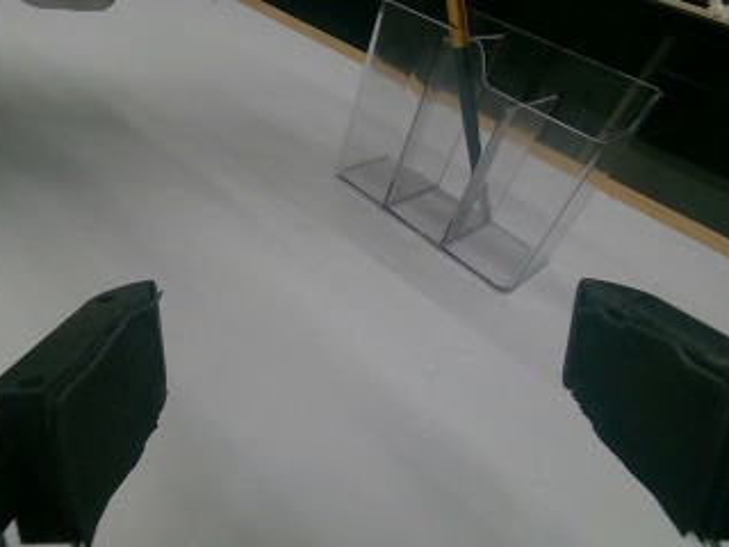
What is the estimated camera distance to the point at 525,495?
0.571 feet

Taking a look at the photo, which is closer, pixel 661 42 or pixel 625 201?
pixel 625 201

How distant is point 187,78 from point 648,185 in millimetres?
1587

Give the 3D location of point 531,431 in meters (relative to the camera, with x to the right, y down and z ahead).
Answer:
(0.064, 0.061, 0.197)

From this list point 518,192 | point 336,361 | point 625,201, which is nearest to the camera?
point 336,361

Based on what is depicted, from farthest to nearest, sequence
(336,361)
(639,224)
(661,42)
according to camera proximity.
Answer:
(661,42), (639,224), (336,361)

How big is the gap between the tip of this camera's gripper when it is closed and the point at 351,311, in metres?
0.107

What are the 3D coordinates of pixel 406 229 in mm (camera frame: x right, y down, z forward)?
(23, -25, 283)

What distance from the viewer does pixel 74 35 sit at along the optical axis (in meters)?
0.359

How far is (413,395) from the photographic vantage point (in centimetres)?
19.3

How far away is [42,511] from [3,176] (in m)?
0.218

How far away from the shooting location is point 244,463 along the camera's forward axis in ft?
0.497

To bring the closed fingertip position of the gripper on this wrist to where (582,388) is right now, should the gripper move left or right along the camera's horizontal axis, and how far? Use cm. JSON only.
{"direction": "right", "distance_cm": 4.1}

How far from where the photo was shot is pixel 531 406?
8.14 inches

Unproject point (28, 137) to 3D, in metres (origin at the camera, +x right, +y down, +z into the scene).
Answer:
(-0.178, -0.072, 0.246)

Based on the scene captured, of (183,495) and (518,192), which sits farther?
(518,192)

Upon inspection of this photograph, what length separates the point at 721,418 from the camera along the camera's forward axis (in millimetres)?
67

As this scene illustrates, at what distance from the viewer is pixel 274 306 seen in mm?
207

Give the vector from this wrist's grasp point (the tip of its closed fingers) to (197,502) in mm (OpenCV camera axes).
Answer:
(-47, 60, 26)

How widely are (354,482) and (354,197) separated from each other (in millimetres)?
175

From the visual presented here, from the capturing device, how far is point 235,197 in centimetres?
25.9

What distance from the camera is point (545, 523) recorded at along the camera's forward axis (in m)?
0.168

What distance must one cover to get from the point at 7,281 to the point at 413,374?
0.161 meters

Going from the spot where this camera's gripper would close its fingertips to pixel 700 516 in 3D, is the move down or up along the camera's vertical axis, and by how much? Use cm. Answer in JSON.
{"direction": "down", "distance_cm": 2.6}

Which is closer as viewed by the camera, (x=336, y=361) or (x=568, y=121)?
(x=336, y=361)

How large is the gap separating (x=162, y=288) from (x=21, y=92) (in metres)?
0.187

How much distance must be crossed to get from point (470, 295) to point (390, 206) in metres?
0.071
